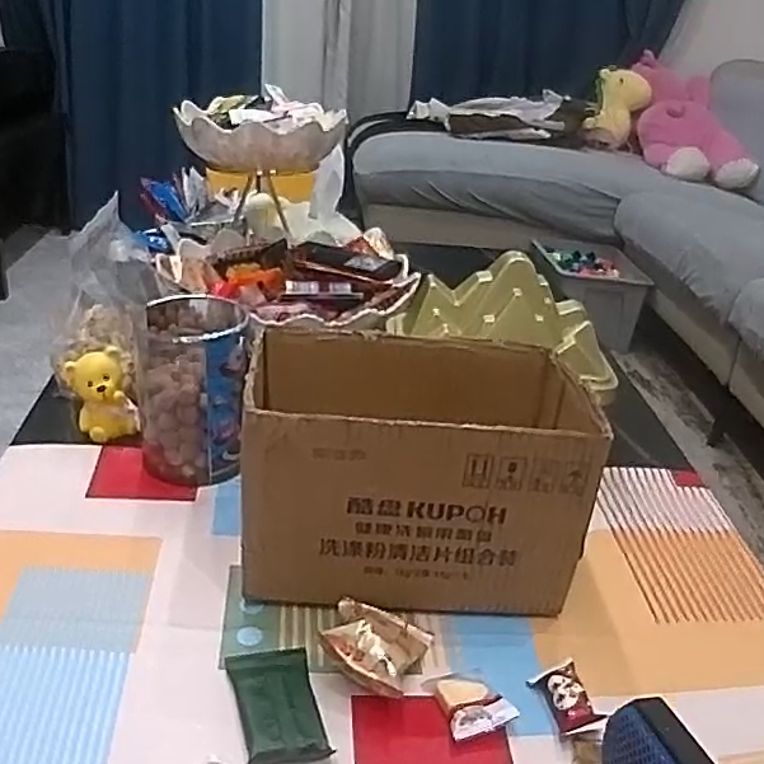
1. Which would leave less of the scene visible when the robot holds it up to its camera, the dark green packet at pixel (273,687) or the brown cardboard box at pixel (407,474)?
The brown cardboard box.
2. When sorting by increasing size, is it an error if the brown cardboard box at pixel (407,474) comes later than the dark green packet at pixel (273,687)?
No.
